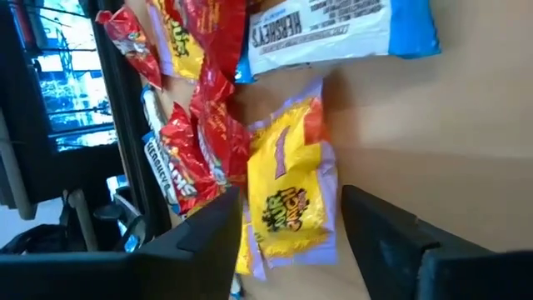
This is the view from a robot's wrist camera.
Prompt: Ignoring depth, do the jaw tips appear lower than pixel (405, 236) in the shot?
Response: No.

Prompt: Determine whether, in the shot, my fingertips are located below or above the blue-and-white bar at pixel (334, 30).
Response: In the shot, the fingertips are below the blue-and-white bar at pixel (334, 30).

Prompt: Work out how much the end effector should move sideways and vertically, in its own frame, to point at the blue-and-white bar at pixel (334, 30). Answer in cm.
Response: Move the gripper 1.3 cm right and 6.2 cm up.

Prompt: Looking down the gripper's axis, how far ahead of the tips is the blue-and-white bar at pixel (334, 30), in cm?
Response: The blue-and-white bar at pixel (334, 30): 1.3 cm.

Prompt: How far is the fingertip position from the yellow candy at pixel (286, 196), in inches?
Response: Roughly 0.3 in.

